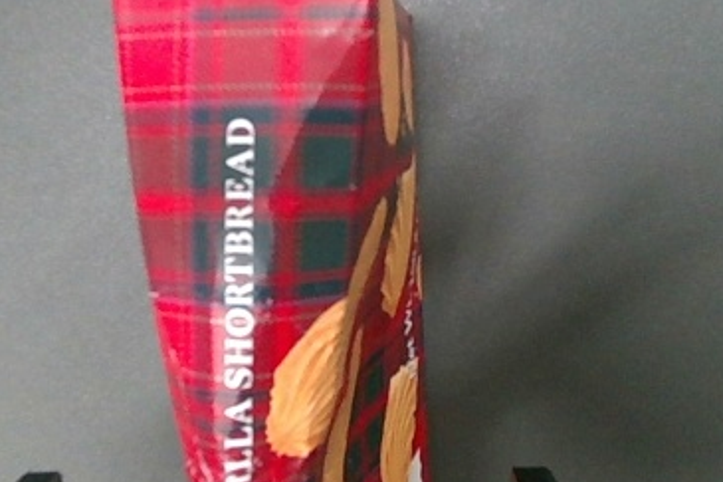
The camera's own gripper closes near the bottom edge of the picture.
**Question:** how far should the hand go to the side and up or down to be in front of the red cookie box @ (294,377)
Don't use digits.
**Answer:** Right by one centimetre and up by four centimetres.

